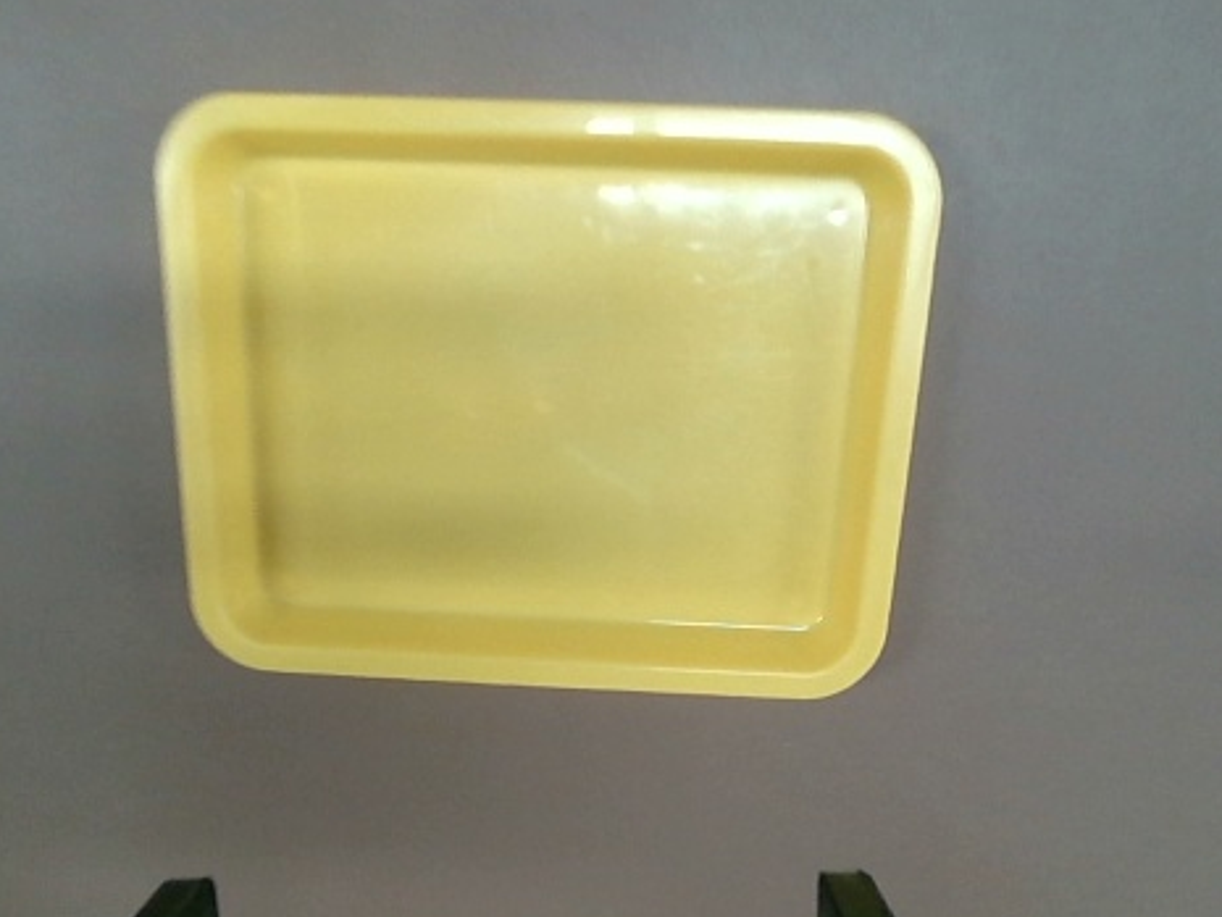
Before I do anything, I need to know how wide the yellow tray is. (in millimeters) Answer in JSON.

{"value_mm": 330}

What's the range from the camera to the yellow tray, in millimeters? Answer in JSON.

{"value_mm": 478}

